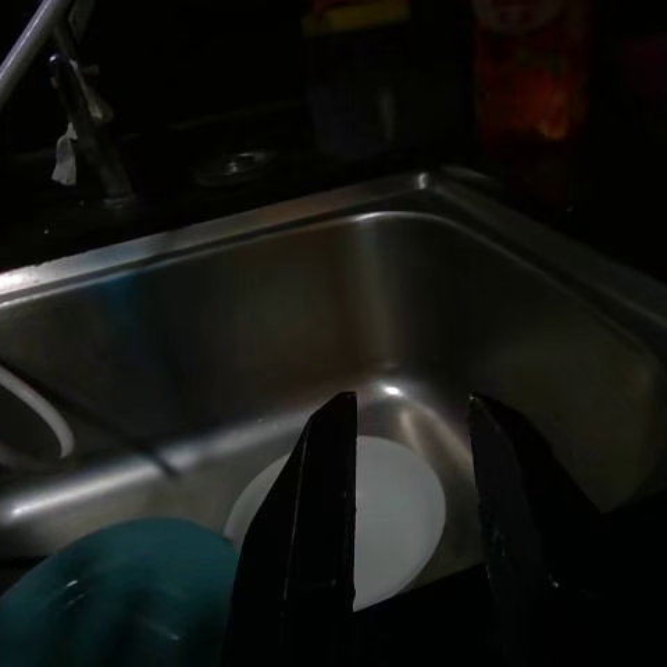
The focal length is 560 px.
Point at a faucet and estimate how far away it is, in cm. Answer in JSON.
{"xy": [86, 110], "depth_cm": 40.6}
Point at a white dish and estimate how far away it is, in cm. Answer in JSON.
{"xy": [399, 493], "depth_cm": 40.1}
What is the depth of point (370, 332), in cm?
50.5
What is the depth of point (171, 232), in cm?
45.3
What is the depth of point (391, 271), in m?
0.479
